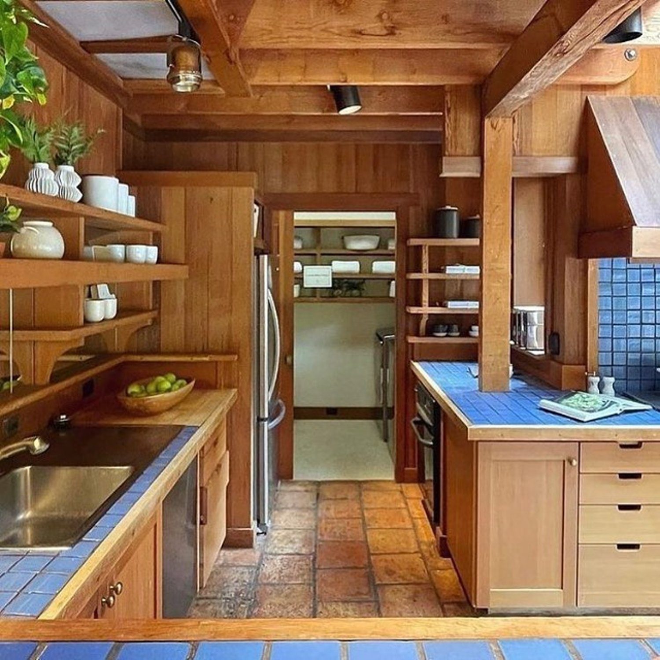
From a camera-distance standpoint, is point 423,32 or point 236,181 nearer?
point 423,32

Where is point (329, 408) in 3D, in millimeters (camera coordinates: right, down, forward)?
(-2, 832, 7000)

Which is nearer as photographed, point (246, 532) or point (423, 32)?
point (423, 32)

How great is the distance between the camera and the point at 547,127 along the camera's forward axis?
342cm

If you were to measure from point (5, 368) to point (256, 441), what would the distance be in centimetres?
169

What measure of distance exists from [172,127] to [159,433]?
226 cm

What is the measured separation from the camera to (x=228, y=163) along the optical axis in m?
4.51

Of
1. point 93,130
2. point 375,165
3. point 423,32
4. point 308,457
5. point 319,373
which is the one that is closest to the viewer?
point 423,32

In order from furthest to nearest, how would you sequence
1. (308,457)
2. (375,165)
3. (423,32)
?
(308,457) → (375,165) → (423,32)

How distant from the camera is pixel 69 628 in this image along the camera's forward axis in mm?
983

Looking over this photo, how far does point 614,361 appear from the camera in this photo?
3455 millimetres

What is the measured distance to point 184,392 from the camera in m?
3.19

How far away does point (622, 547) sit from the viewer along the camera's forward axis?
270 cm

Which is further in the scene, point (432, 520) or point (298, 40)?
point (432, 520)

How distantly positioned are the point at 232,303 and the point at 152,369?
559 mm

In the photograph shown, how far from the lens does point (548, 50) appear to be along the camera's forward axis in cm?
227

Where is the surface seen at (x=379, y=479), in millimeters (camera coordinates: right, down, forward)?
(369, 1104, 4910)

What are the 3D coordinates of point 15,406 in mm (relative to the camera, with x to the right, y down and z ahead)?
(-991, 240, 2092)

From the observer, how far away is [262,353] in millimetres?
3766

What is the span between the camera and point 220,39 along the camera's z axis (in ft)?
7.63

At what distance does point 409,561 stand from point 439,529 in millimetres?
227

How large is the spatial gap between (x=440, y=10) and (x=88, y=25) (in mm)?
1388

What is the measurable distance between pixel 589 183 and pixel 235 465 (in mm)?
2402
